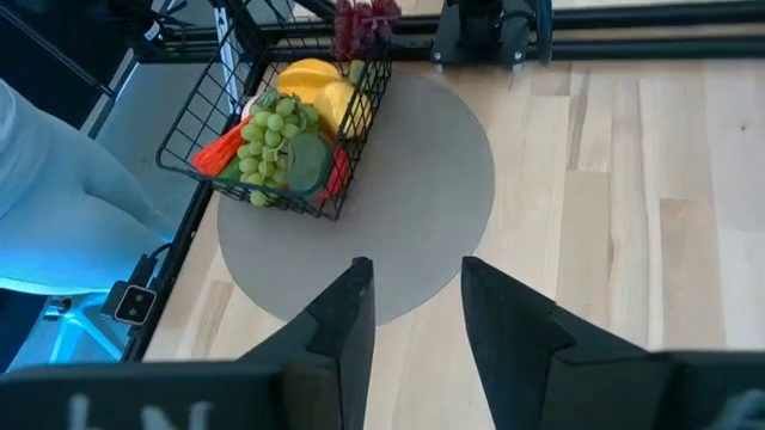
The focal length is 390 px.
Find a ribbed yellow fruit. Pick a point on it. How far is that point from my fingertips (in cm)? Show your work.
Where the fingertips would meet: pixel (417, 279), depth ≈ 10.9 cm
Ribbed yellow fruit: pixel (332, 97), depth ≈ 48.3 cm
Forward = object depth - fingertip depth = 48.3 - 10.9 = 37.4 cm
Right of the fingertips ≈ -6.9 cm
Down from the fingertips ≈ -16.4 cm
Distance = √(forward² + right² + down²) = √(37.4² + (-6.9)² + (-16.4)²) = 41.4 cm
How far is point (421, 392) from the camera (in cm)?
39.3
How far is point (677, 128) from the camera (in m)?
0.435
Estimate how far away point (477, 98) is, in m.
0.520
